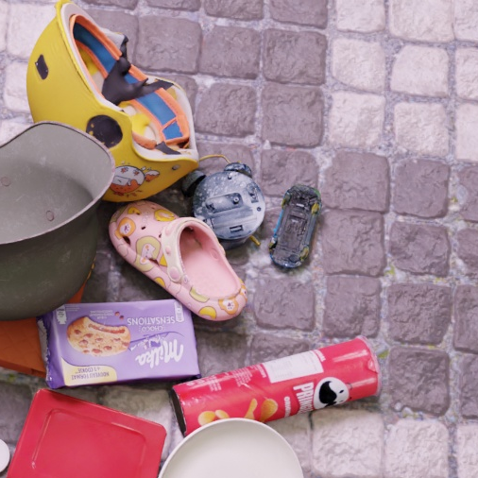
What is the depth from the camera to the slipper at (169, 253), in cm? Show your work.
Opposite edges: (118, 208), (245, 305)
True size across the view ~ 18.4 cm
Size in the image = sqrt((245 - 118)**2 + (305 - 208)**2) = 160 px
Focal length ~ 870 px
Distance from the camera = focal length * true size / size in the image = 870 * 18.4 / 160 = 100.0 cm
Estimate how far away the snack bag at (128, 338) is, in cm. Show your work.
Opposite edges: (40, 348), (195, 337)
True size across the view ~ 17.6 cm
Size in the image = sqrt((195 - 40)**2 + (348 - 337)**2) = 155 px
Distance from the camera = focal length * true size / size in the image = 870 * 17.6 / 155 = 98.8 cm
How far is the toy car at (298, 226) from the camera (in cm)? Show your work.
Opposite edges: (308, 185), (283, 268)
True size across the view ~ 10.6 cm
Size in the image = sqrt((308 - 283)**2 + (268 - 185)**2) = 87 px
Distance from the camera = focal length * true size / size in the image = 870 * 10.6 / 87 = 106.0 cm
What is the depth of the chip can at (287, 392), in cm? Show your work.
Opposite edges: (175, 415), (378, 362)
True size across the view ~ 24.0 cm
Size in the image = sqrt((378 - 175)**2 + (415 - 362)**2) = 210 px
Distance from the camera = focal length * true size / size in the image = 870 * 24.0 / 210 = 99.4 cm
